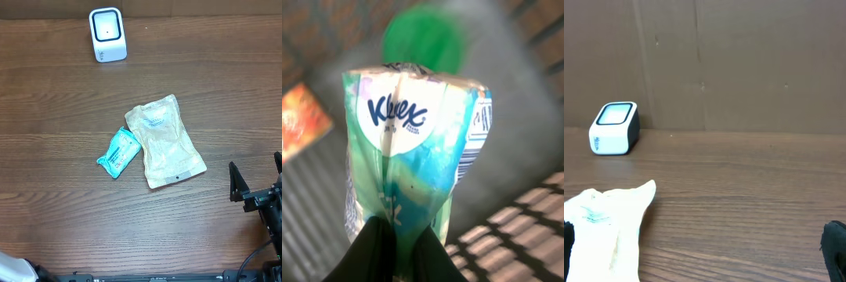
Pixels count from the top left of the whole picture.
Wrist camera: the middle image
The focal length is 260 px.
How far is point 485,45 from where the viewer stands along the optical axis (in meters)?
0.294

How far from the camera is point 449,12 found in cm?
28.9

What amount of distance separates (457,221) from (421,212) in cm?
21.3

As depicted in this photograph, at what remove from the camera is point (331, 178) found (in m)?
0.269

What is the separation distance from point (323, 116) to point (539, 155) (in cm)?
23.7

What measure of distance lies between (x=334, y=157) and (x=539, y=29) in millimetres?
247

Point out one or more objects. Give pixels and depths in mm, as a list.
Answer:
- tissue pack (414,134): 79 mm

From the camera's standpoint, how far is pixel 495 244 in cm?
23.0

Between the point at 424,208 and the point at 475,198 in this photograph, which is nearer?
the point at 424,208

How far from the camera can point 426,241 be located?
7.3 centimetres

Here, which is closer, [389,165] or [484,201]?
[389,165]

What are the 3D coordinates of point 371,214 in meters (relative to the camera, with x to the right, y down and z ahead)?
(-0.018, 0.026, 0.087)

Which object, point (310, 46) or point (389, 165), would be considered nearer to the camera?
point (389, 165)

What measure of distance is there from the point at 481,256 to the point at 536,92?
0.609ft

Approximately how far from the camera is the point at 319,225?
0.266m

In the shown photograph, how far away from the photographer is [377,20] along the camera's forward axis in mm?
246

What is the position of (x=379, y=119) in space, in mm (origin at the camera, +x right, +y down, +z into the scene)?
(-14, -7, 82)

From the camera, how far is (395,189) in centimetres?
8.2
